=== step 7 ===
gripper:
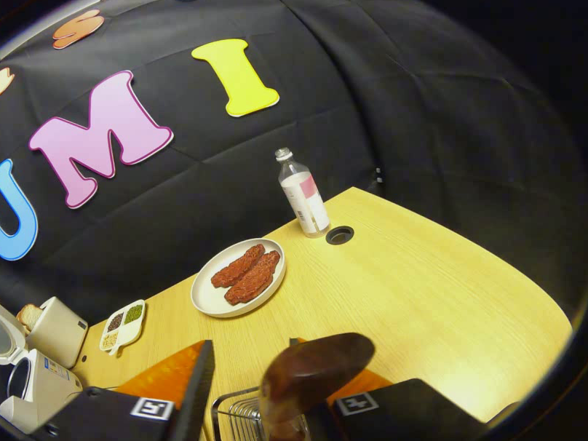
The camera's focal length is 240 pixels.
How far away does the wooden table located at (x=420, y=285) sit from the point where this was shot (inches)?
10.7 in.
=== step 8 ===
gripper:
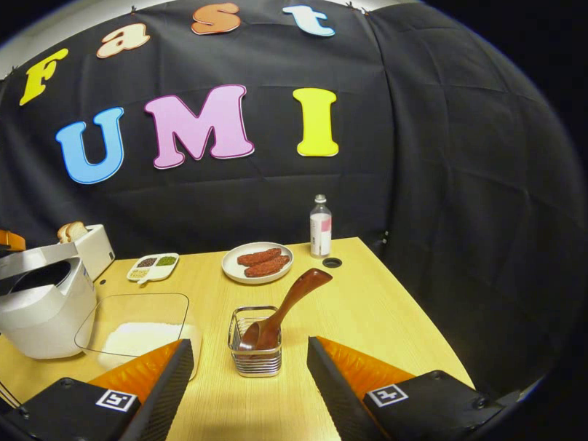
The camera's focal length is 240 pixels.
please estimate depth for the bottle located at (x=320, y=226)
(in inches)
25.3 in.
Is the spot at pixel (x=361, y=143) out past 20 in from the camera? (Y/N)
Y.
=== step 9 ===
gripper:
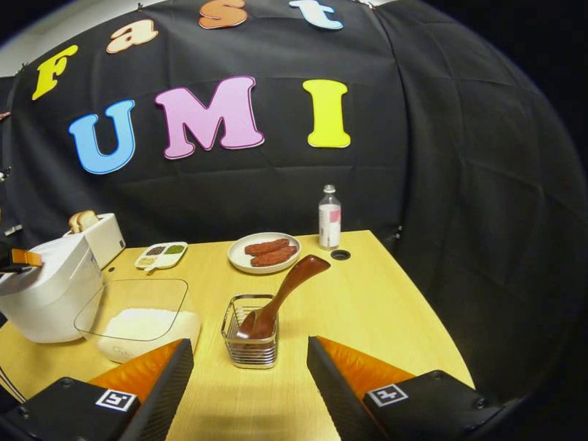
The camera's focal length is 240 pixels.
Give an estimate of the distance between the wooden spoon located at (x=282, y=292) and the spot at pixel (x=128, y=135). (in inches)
32.3 in.
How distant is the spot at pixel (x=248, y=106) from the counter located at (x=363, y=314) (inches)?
29.9 in.
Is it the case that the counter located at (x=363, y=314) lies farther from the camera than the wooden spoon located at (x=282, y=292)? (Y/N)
Y.
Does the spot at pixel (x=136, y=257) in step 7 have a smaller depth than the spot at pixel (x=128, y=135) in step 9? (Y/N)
Y.
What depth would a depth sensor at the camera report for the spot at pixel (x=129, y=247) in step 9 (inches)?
31.2 in.
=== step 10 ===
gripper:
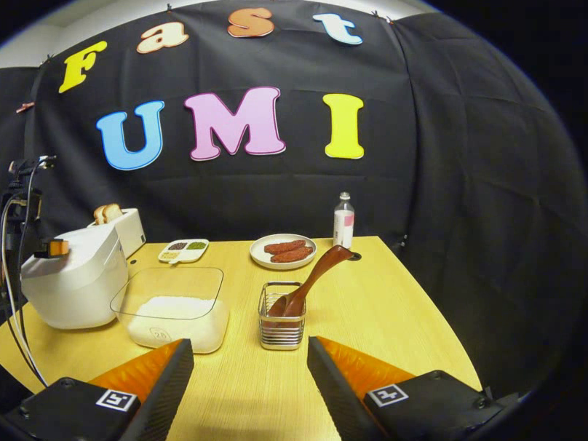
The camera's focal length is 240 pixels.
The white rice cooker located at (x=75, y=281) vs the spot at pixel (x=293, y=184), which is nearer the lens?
The white rice cooker located at (x=75, y=281).
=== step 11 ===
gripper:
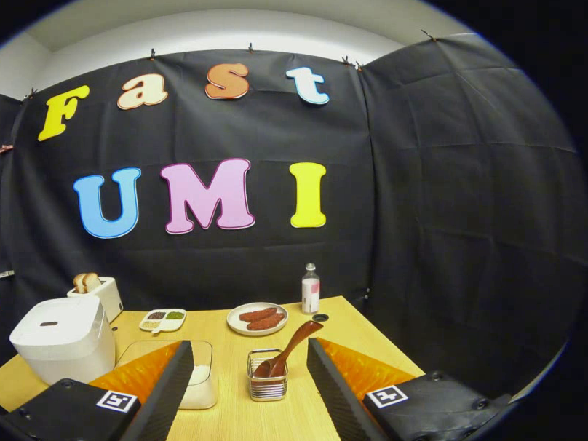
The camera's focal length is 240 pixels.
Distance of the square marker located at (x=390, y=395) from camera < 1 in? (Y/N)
N.
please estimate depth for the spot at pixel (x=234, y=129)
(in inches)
34.5 in.
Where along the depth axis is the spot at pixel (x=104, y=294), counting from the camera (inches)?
23.0 in.
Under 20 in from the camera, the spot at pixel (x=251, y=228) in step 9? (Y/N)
N.
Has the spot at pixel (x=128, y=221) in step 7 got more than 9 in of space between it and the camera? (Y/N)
Y.
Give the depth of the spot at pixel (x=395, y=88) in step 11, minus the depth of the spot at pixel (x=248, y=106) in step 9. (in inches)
9.0 in.
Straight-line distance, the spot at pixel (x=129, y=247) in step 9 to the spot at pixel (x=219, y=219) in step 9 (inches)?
16.7 in.
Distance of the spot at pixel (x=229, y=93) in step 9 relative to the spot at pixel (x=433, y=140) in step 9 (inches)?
30.1 in.
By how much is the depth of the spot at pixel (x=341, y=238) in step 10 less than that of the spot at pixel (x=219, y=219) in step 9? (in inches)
4.5 in.
